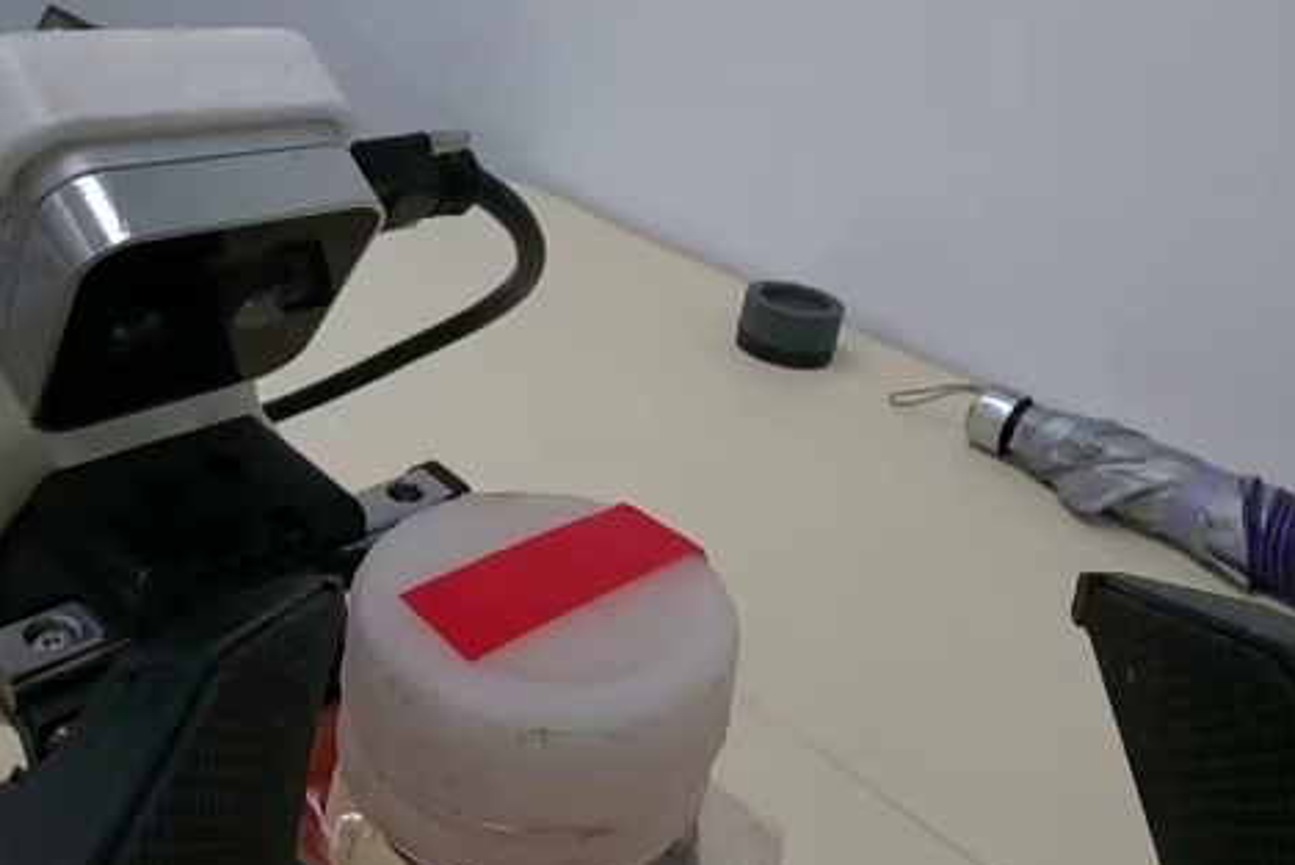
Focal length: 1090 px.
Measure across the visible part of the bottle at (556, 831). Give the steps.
Physical size ~ 5.3 cm
Edge pixels: (321, 831), (774, 831)
Size in the image = 774 - 321 = 453 px
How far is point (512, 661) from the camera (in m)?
0.101
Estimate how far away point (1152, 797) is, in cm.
9.1
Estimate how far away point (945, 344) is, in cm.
72.7
